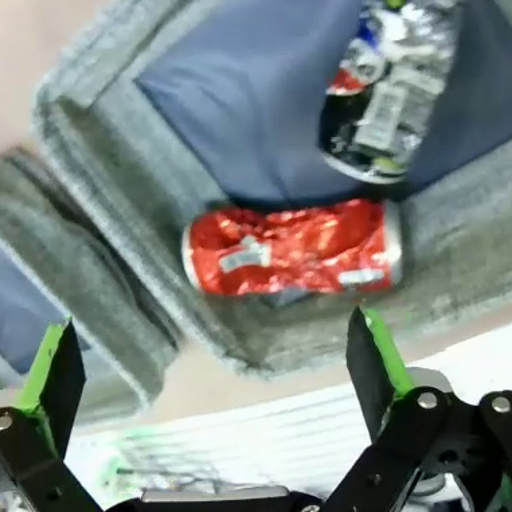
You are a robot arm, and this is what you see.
Checking: how far is the red can from my camera right now?
a. 7.9 cm
b. 51.1 cm
c. 14.7 cm
d. 27.4 cm
Answer: d
How far does the red can extend at its longest?
a. 47.1 cm
b. 12.7 cm
c. 30.4 cm
d. 19.6 cm
Answer: b
How wide must the gripper open to fit around the red can?
a. 4.7 cm
b. 8.6 cm
Answer: a
